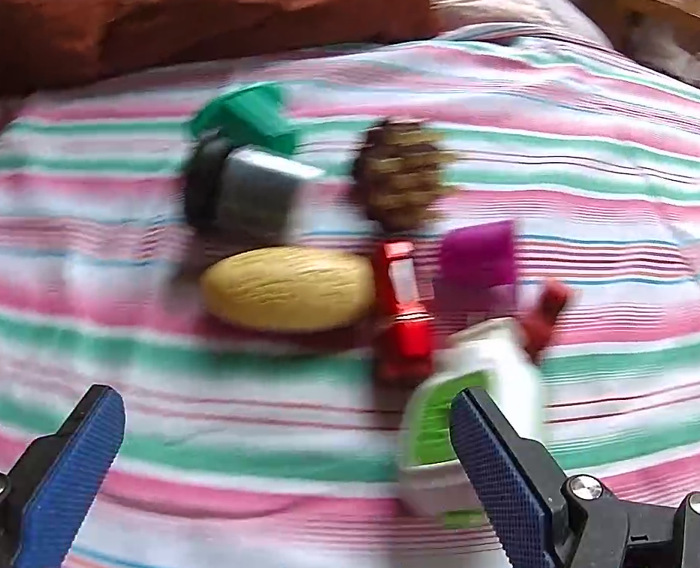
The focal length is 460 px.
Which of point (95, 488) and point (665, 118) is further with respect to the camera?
point (665, 118)

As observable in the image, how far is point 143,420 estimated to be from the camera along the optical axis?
7.02 inches

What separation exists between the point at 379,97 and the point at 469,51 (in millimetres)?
127

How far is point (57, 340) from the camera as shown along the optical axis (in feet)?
0.642

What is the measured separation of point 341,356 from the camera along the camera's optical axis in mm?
207

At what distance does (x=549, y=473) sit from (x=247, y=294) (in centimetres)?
14.8

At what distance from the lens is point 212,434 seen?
0.587ft

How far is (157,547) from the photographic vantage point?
0.146 meters

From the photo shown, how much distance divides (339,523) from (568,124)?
332 mm

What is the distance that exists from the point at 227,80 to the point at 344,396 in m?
0.276

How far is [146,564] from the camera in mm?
140

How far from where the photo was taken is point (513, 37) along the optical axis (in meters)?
0.420

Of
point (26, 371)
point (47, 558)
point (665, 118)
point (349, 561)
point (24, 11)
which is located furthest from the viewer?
point (665, 118)

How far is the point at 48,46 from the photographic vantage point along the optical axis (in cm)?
30.7

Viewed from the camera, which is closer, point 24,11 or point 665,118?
point 24,11

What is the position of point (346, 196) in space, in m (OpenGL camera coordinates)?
(-0.002, 0.052, -0.270)

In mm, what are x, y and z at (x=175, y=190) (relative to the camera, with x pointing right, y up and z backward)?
(-107, 58, -266)

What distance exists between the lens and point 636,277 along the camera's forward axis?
0.790ft

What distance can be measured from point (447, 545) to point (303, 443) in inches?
2.86

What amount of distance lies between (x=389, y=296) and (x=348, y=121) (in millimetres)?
163

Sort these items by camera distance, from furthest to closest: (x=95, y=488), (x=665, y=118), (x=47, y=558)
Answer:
1. (x=665, y=118)
2. (x=95, y=488)
3. (x=47, y=558)

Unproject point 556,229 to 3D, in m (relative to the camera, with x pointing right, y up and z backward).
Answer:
(0.127, 0.031, -0.261)
